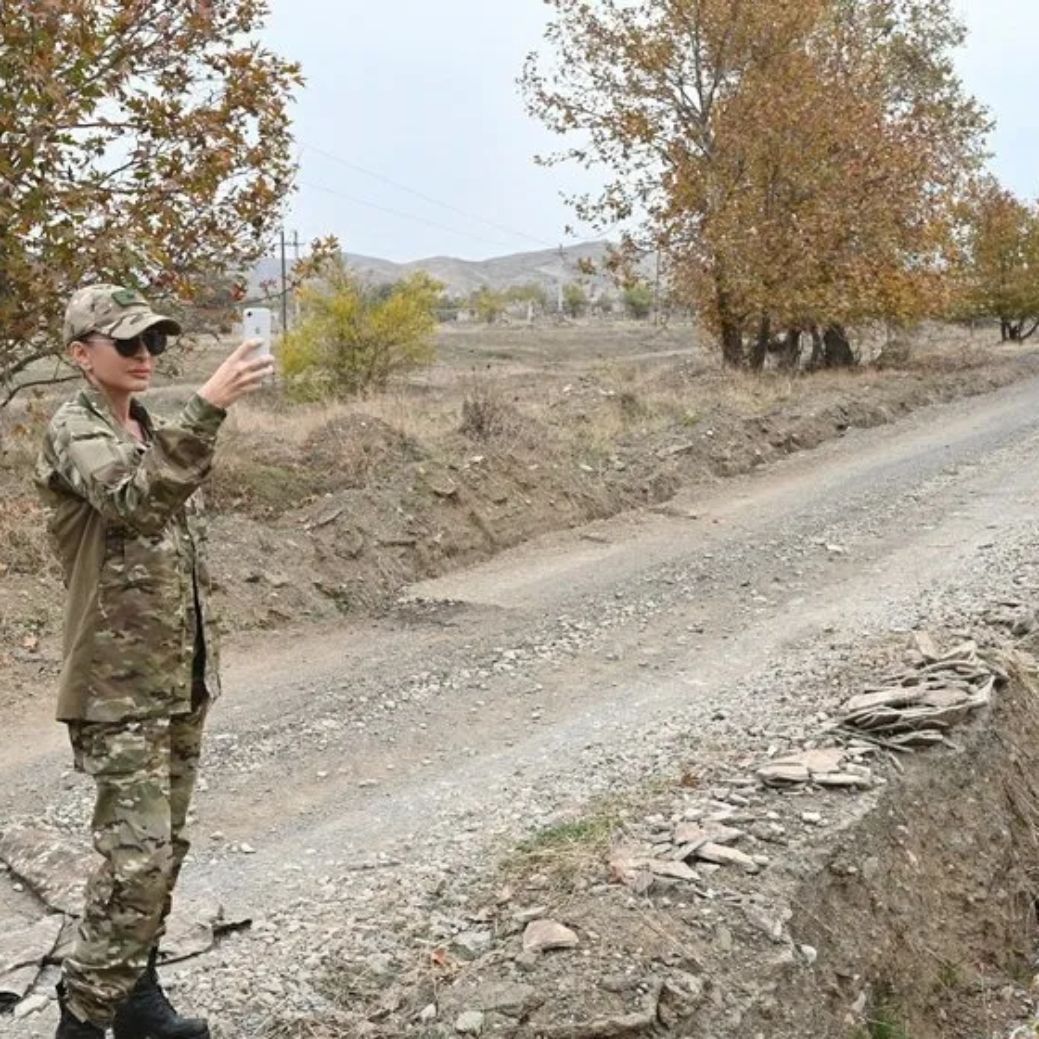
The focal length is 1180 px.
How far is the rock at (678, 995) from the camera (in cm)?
369.5
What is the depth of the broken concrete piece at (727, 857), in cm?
443.0
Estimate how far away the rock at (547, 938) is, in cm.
385.5
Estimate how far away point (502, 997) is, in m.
3.557
